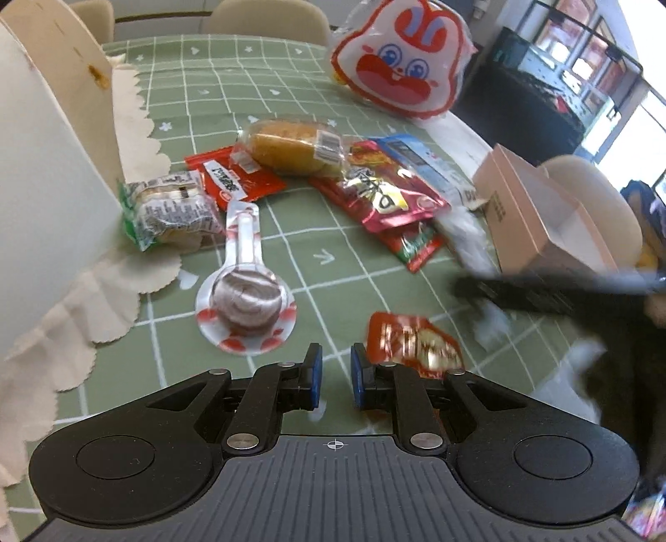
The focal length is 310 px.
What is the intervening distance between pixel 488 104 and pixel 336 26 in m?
1.378

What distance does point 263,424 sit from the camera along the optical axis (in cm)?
6.5

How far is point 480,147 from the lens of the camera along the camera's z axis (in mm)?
488

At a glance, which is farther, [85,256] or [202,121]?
[202,121]

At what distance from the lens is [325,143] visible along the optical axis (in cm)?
23.6

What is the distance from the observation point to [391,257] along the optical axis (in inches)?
9.64

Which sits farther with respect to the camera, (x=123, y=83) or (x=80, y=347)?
(x=123, y=83)

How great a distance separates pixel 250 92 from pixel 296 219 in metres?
0.245

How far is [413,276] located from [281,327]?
0.115 meters

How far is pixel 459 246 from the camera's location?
0.904ft

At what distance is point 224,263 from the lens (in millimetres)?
192

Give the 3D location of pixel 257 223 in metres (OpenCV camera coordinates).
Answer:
(-0.054, -0.036, 0.217)

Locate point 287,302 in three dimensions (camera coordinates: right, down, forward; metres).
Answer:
(-0.029, 0.018, 0.191)

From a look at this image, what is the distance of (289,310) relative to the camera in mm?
188

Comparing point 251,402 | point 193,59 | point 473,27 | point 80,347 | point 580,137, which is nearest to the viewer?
point 251,402

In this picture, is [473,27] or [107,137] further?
[473,27]

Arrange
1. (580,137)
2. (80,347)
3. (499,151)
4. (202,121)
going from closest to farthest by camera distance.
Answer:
(80,347), (202,121), (499,151), (580,137)

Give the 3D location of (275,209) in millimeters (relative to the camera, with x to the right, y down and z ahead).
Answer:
(-46, -50, 237)

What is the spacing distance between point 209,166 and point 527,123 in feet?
7.083

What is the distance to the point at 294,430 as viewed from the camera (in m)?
0.146

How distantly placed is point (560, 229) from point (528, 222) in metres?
0.243

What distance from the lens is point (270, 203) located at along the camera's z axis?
0.239 metres

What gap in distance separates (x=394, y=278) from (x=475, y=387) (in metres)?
0.152
